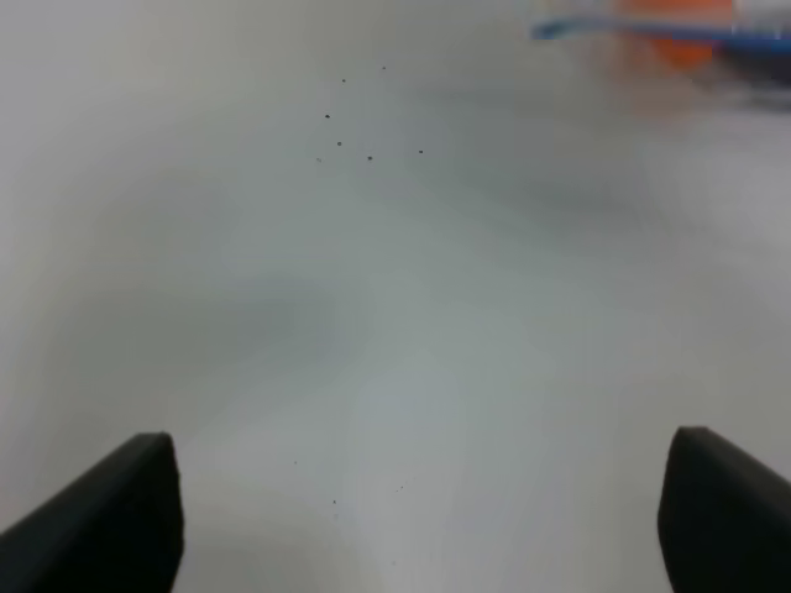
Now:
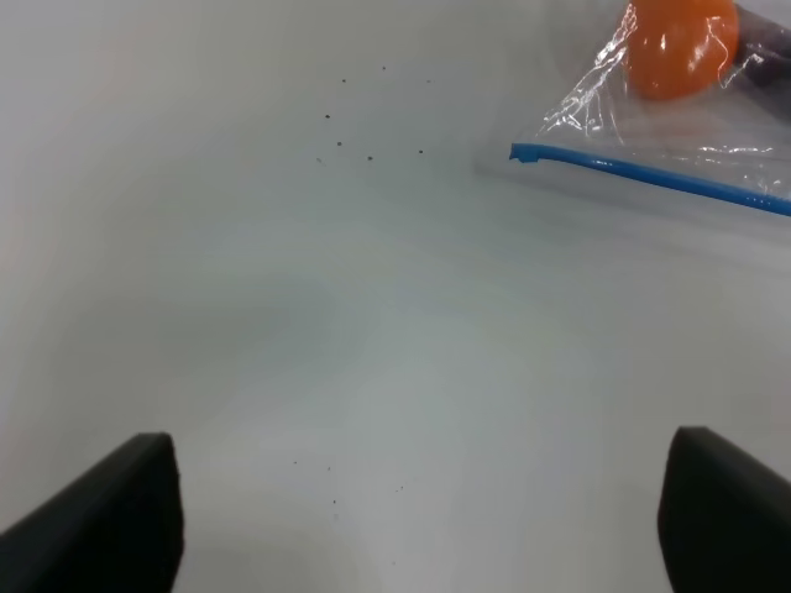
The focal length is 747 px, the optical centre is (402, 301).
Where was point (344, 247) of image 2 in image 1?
[345, 247]
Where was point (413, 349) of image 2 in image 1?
[414, 349]
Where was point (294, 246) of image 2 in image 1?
[296, 246]
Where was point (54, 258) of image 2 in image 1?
[56, 257]
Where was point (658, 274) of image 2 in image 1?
[660, 276]
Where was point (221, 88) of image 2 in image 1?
[224, 88]
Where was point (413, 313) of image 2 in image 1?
[414, 313]
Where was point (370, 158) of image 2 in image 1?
[372, 157]
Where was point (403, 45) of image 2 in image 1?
[405, 45]
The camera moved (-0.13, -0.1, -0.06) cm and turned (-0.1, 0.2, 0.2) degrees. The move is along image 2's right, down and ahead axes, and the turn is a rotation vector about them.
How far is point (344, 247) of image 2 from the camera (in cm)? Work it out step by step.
In image 1: (345, 247)
Lens distortion: small
Without the rotation = (345, 247) rotated by (0.1, -0.2, -0.2) degrees = (342, 246)
Shift in x = 342 − 344 = -2 px, too small to triangulate
Estimated depth ≈ 46.7 cm
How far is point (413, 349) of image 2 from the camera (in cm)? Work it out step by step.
In image 1: (414, 349)
Lens distortion: small
Without the rotation = (414, 349) rotated by (0.1, -0.2, -0.2) degrees = (412, 348)
Shift in x = 412 − 413 = -1 px, too small to triangulate
Estimated depth ≈ 43.0 cm
